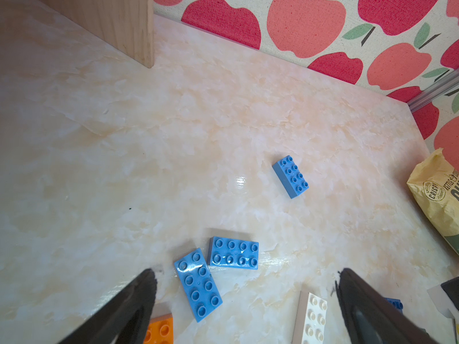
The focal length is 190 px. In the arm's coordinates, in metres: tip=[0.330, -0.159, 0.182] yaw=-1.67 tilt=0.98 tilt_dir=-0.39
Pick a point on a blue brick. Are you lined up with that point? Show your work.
Blue brick: at (192, 269)
Going straight down, the gripper lands at: (197, 272)
Error right in the image ≈ -0.006 m
Error up in the image ≈ 0.003 m
Image right, in the arm's axes = (cos(yaw), sin(yaw)) = (cos(-1.67), sin(-1.67)) = (-0.099, -0.995)
Image up, in the arm's axes = (-sin(yaw), cos(yaw)) = (0.995, -0.099)
Move = error right * image right + error up * image up = -0.006 * (-0.099, -0.995) + 0.003 * (0.995, -0.099) = (0.004, 0.006) m
New position = tip + move = (0.330, -0.159) + (0.004, 0.006) = (0.334, -0.153) m
Distance to move = sqrt(0.004^2 + 0.006^2) = 0.007 m
Lined up (within 0.02 m)? 0.007 < 0.02, so yes
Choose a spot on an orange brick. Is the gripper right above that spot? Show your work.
Orange brick: at (155, 331)
Going straight down, the gripper lands at: (197, 272)
Error right in the image ≈ -0.034 m
Error up in the image ≈ -0.048 m
Image right, in the arm's axes = (cos(yaw), sin(yaw)) = (cos(-1.67), sin(-1.67)) = (-0.099, -0.995)
Image up, in the arm's axes = (-sin(yaw), cos(yaw)) = (0.995, -0.099)
Move = error right * image right + error up * image up = -0.034 * (-0.099, -0.995) + (-0.048) * (0.995, -0.099) = (-0.044, 0.039) m
New position = tip + move = (0.330, -0.159) + (-0.044, 0.039) = (0.286, -0.120) m
Distance to move = sqrt((-0.044)^2 + 0.039^2) = 0.059 m
Lined up (within 0.02 m)? 0.059 >= 0.02, so no
